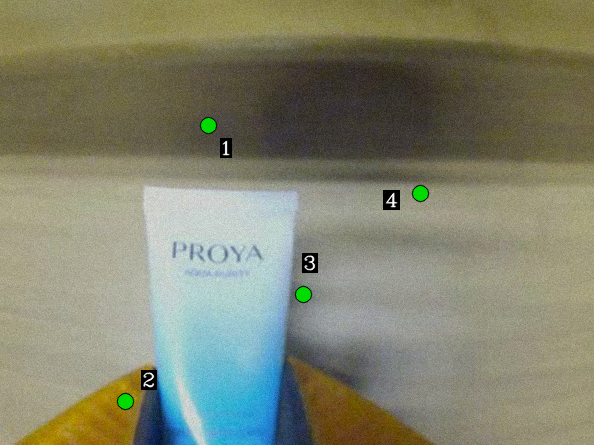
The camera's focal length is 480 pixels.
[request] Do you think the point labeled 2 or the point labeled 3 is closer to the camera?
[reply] the point labeled 2
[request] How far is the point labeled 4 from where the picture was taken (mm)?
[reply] 251 millimetres
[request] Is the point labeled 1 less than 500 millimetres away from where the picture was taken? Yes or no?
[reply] yes
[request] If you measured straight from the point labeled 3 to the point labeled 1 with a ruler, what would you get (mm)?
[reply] 123 millimetres
